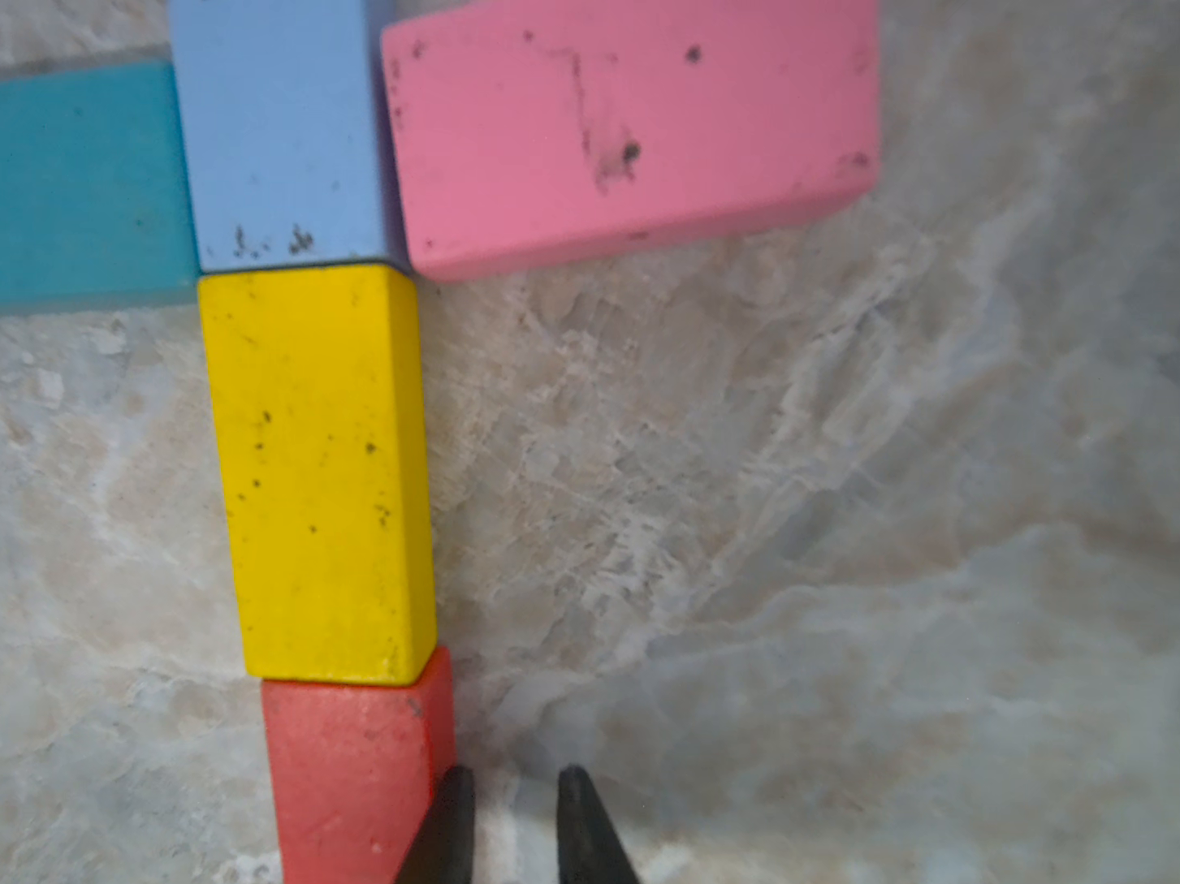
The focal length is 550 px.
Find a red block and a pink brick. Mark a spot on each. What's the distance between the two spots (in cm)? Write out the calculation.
Red block: pixel (363, 752), depth: about 9.0 cm
Pink brick: pixel (601, 127), depth: about 7.0 cm
Difference across the image: about 9.2 cm
Depth difference = 9.0 - 7.0 = 2.0 cm
Straight-line distance = sqrt(difference across the image^2 + depth difference^2) = sqrt(9.2^2 + 2.0^2) = 9.4 cm
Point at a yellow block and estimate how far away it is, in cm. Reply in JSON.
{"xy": [314, 333], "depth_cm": 8.0}
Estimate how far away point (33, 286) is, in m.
0.086
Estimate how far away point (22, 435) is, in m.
0.107
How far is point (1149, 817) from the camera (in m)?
0.090
